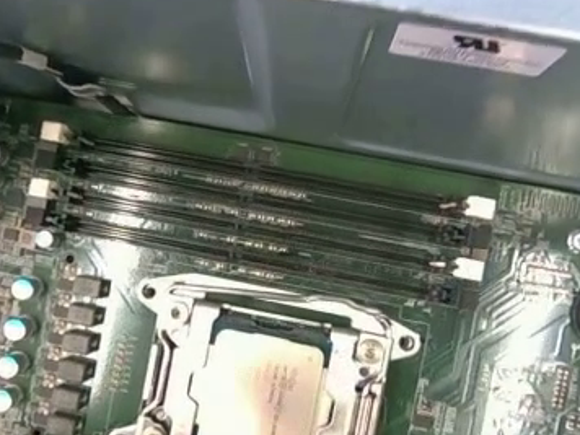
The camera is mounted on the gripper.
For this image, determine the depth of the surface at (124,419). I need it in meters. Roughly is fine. 0.23 m
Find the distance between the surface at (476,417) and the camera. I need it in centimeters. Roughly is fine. 23 cm
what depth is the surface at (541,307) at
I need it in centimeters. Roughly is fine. 24 cm
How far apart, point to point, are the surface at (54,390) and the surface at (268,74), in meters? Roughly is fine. 0.14 m
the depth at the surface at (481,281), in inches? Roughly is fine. 9 in
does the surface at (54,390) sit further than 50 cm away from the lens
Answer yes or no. no
